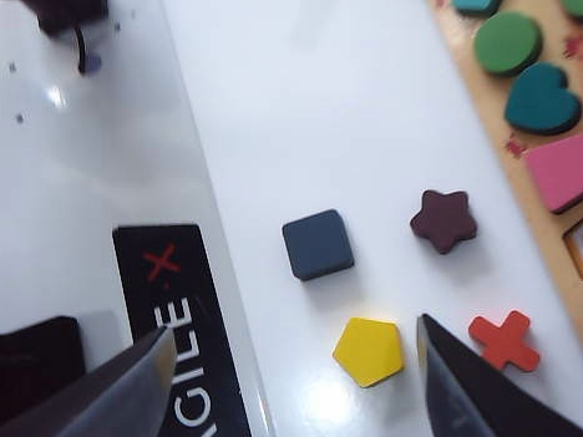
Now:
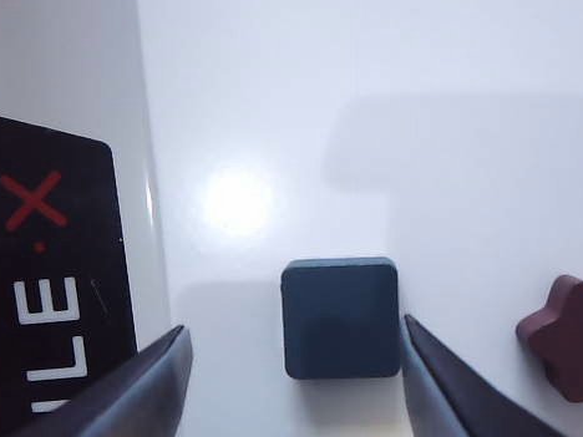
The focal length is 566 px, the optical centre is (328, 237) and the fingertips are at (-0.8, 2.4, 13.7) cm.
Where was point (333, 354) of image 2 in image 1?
[315, 258]
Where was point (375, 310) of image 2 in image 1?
[331, 230]
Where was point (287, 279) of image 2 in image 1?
[285, 229]
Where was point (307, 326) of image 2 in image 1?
[300, 248]
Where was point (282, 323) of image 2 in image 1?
[287, 253]
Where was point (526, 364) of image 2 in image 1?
[419, 242]
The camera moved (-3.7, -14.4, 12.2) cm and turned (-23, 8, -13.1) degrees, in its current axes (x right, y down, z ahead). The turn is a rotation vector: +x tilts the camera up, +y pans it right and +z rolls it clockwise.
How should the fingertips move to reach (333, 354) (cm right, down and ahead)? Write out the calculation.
Match in image 1: (315, 258)
Lens distortion: small
With the camera's turn undone = (315, 258) rotated by (23, -8, 13.1) degrees = (254, 8)
Disparity in y = 8 − 354 = -346 px
Pixels from centre = 8 − 237 = -229 px
Depth = (focal length × move down − pixels from centre × move ahead) / disparity = (566 × (-14.4) − (-229) × 12.2) / (-346) = (-8150.4 − (-2793.8)) / (-346) = -5356.6 / (-346) = 15.5 cm
Right of the camera = (x − centre x) × depth / focal length = (333 − 328) × 15.5 / 566 = 0.1 cm
Down from the camera = (y − centre y) × depth / focal length = (354 − 237) × 15.5 / 566 = 3.2 cm
Offset = (right, down, depth) − fingertips = (0.1, 3.2, 15.5) − (-0.8, 2.4, 13.7) = (0.9, 0.8, 1.8) cm
Would the fingertips close on that exact spot? maybe
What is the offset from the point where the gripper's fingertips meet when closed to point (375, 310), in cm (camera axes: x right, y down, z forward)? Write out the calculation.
Match in image 1: (331, 230)
Lens distortion: small
With the camera's turn undone = (331, 230) rotated by (23, -8, 13.1) degrees = (277, -20)
Disparity in y = -20 − 310 = -330 px
Pixels from centre = -20 − 237 = -257 px
Depth = (focal length × move down − pixels from centre × move ahead) / disparity = (566 × (-14.4) − (-257) × 12.2) / (-330) = (-8150.4 − (-3135.4)) / (-330) = -5015 / (-330) = 15.2 cm
Right of the camera = (x − centre x) × depth / focal length = (375 − 328) × 15.2 / 566 = 1.3 cm
Down from the camera = (y − centre y) × depth / focal length = (310 − 237) × 15.2 / 566 = 2.0 cm
Offset = (right, down, depth) − fingertips = (1.3, 2.0, 15.2) − (-0.8, 2.4, 13.7) = (2.1, -0.4, 1.5) cm
Would the fingertips close on that exact spot? no
